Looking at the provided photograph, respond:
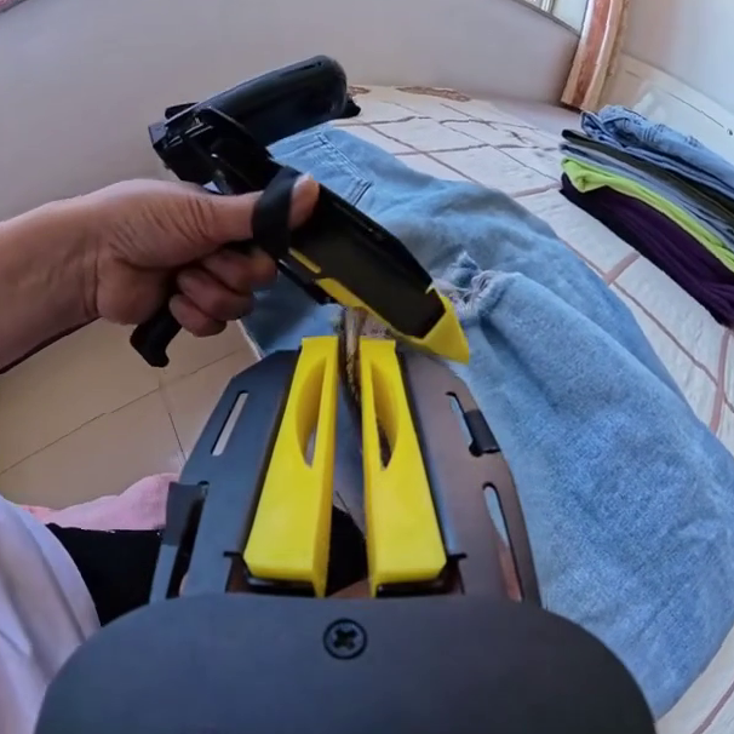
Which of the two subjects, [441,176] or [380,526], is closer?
[380,526]

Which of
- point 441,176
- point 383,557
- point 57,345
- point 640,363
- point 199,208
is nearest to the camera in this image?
point 383,557

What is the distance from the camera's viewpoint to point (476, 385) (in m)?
0.221

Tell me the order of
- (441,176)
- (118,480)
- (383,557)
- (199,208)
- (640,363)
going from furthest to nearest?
1. (118,480)
2. (441,176)
3. (640,363)
4. (199,208)
5. (383,557)

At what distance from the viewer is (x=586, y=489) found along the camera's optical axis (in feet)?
0.599

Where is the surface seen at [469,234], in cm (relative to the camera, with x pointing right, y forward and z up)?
(9.4, 29.0, 12.1)

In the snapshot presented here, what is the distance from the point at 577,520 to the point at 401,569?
183 millimetres

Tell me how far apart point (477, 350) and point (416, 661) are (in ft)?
0.706

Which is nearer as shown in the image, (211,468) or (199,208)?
(211,468)

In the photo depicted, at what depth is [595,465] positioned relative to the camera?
18.7 centimetres

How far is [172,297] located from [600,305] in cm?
32.3

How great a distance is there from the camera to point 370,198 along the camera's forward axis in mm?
331

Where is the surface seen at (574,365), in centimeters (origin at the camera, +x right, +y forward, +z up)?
(14.7, 21.5, 0.3)

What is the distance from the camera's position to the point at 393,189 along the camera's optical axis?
338 millimetres

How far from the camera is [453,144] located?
0.577 meters

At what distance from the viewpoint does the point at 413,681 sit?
3.7cm

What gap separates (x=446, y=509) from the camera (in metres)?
0.069

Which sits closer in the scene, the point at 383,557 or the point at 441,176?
the point at 383,557

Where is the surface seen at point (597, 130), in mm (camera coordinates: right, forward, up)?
(393, 416, 403)

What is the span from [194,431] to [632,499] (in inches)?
37.82

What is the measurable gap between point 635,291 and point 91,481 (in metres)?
1.261

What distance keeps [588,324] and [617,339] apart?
0.142 feet

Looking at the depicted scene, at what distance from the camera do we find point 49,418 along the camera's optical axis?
821mm
